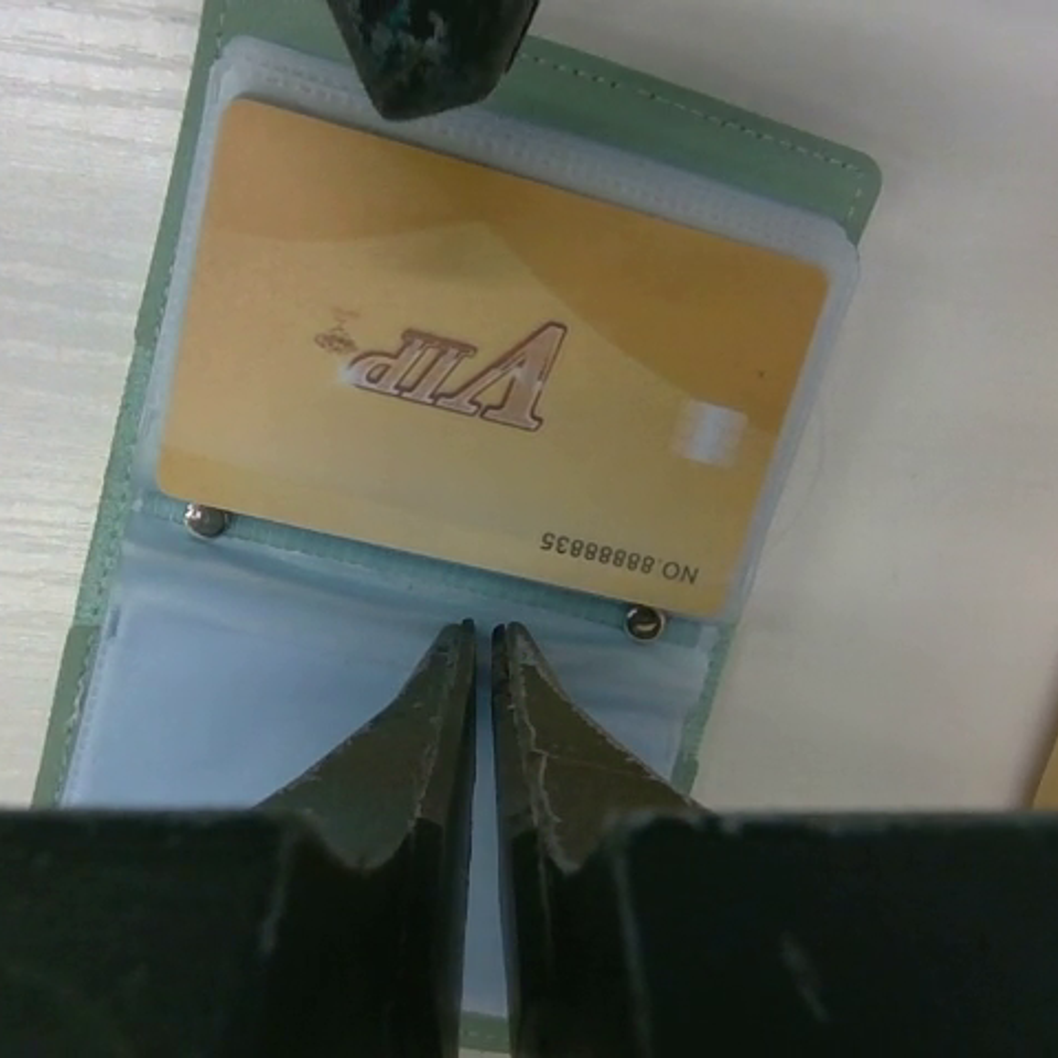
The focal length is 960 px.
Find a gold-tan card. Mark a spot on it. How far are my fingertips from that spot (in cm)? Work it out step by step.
Where the fingertips would meet: at (481, 640), depth ≈ 15.0 cm
Gold-tan card: at (488, 444), depth ≈ 13.5 cm
Ahead = object depth − fingertip depth = 13.5 − 15.0 = -1.5 cm
Right of the fingertips ≈ 0.1 cm
Down from the fingertips ≈ -2.9 cm
Distance = √(ahead² + right² + down²) = √((-1.5)² + 0.1² + (-2.9)²) = 3.3 cm
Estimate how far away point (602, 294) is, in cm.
13.2
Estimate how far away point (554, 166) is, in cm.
13.0
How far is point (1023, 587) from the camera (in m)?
0.169
